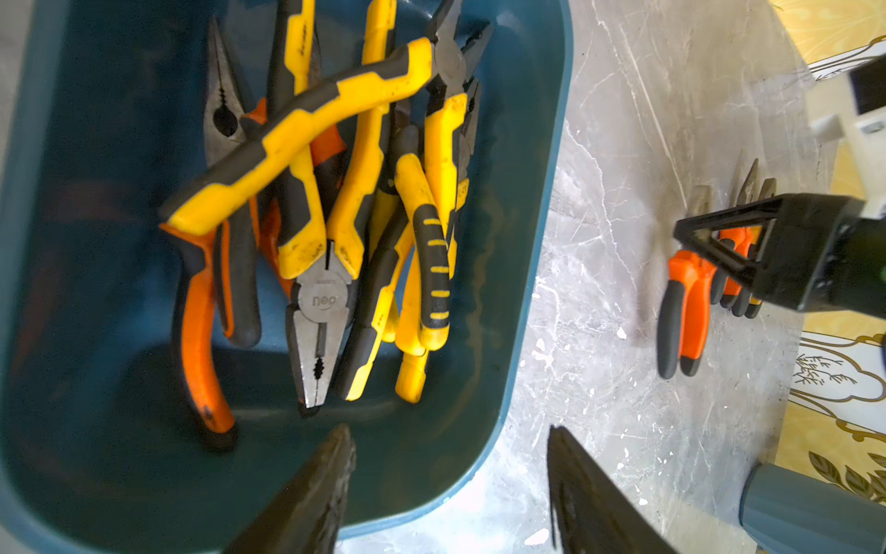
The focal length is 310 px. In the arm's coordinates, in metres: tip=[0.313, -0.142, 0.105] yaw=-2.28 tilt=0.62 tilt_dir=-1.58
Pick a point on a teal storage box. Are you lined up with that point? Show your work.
Teal storage box: at (112, 481)
Where the gripper would land, going straight down: (367, 347)
Error right in the picture ≈ -0.094 m
Error up in the picture ≈ -0.015 m
Picture right, in the arm's axes = (cos(yaw), sin(yaw)) = (cos(-2.28), sin(-2.28)) = (-0.651, -0.759)
Picture up, in the arm's axes = (-sin(yaw), cos(yaw)) = (0.759, -0.651)
Move = error right * picture right + error up * picture up = -0.094 * (-0.651, -0.759) + (-0.015) * (0.759, -0.651) = (0.050, 0.081) m
New position = tip + move = (0.313, -0.142) + (0.050, 0.081) = (0.363, -0.061) m
Length of the move = sqrt(0.050^2 + 0.081^2) = 0.095 m
Lined up (within 0.02 m)? 0.095 >= 0.02, so no
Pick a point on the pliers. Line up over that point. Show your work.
Pliers: at (684, 314)
Where the gripper would land, going straight down: (367, 347)
Error right in the picture ≈ 0.265 m
Error up in the picture ≈ -0.005 m, ignoring height (the point only appears above the landing spot because of the viewpoint)
Picture right, in the arm's axes = (cos(yaw), sin(yaw)) = (cos(-2.28), sin(-2.28)) = (-0.651, -0.759)
Picture up, in the arm's axes = (-sin(yaw), cos(yaw)) = (0.759, -0.651)
Move = error right * picture right + error up * picture up = 0.265 * (-0.651, -0.759) + (-0.005) * (0.759, -0.651) = (-0.176, -0.198) m
New position = tip + move = (0.313, -0.142) + (-0.176, -0.198) = (0.137, -0.340) m
Length of the move = sqrt((-0.176)^2 + (-0.198)^2) = 0.265 m
Lined up before the move (within 0.02 m)? 0.265 >= 0.02, so no
